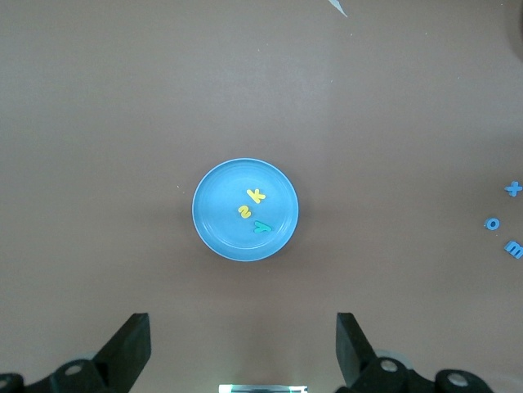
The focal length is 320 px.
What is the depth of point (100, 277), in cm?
63.7
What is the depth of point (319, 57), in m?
0.568
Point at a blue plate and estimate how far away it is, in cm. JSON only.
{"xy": [221, 205], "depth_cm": 60.6}
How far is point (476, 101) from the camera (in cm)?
58.9
